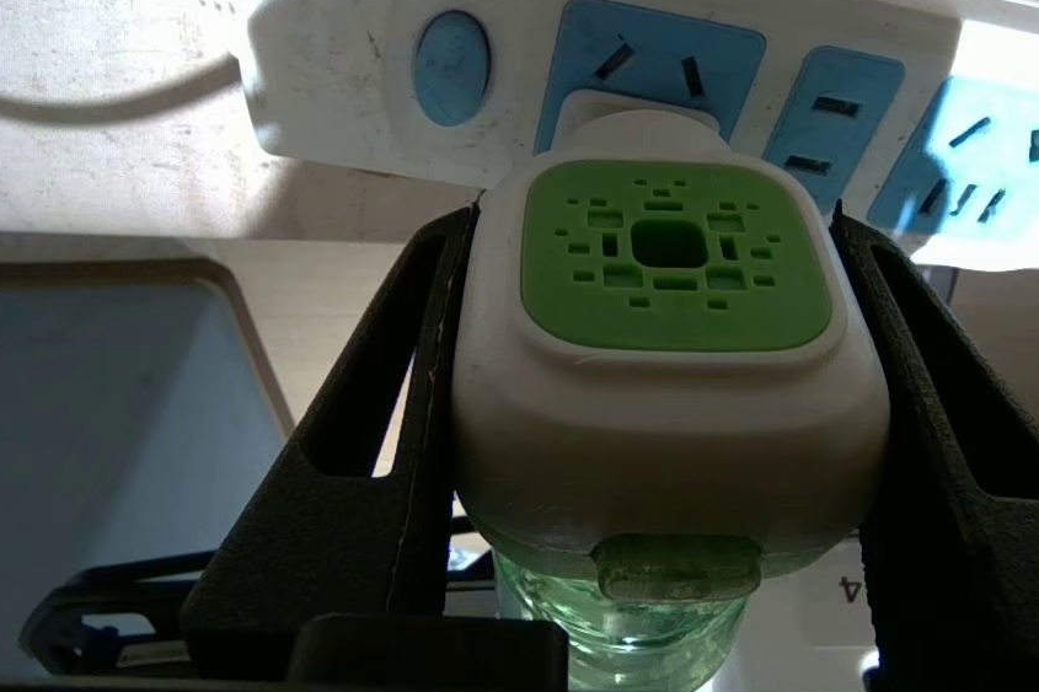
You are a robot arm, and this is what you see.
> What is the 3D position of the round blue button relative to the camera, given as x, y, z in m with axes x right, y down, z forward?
(-0.023, -0.034, 0.137)
